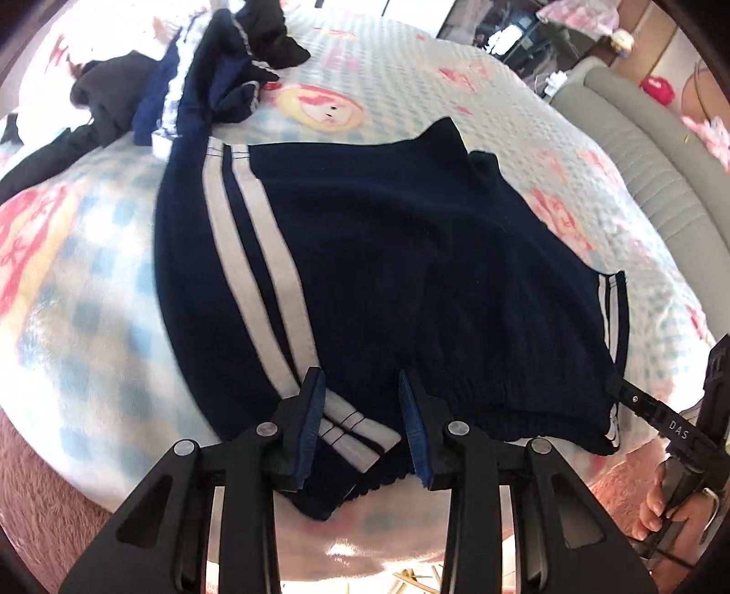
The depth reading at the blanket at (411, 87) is 390 millimetres.
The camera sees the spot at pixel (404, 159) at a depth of 195 millimetres.
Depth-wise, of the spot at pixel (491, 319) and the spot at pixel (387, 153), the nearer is the spot at pixel (491, 319).
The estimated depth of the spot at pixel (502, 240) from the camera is 166 millimetres.
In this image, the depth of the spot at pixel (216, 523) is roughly 75 millimetres.
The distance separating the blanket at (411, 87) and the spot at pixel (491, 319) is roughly 465 millimetres.
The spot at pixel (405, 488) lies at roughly 110 millimetres from the camera.
